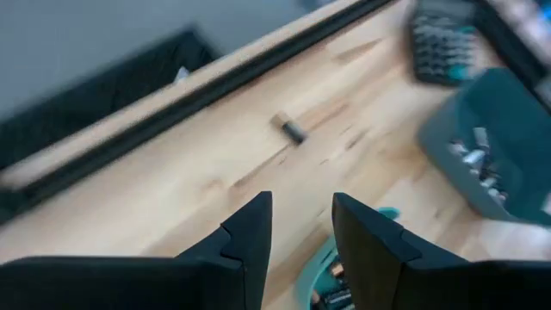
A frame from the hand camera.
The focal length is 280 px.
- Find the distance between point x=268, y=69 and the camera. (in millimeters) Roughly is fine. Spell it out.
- three hundred seventy-four millimetres
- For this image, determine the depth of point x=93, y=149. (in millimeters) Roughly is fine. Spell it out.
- two hundred eighty-one millimetres
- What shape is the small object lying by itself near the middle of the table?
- It is a short, stubby cylinder-like shape.
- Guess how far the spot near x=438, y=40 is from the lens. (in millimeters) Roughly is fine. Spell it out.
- four hundred forty-eight millimetres
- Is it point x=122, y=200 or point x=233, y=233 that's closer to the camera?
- point x=233, y=233
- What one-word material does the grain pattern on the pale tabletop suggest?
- Wood
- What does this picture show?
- A black two-fingered gripper is held above a pale surface with a small object lying on it and teal containers holding various small items nearby.
